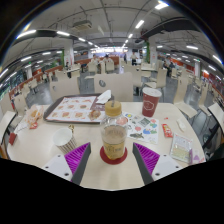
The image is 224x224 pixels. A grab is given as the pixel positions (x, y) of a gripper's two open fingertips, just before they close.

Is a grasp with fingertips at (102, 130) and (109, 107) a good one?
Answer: Yes

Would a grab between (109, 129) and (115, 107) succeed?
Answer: Yes

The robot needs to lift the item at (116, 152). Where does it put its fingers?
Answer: [[93, 121], [133, 116]]

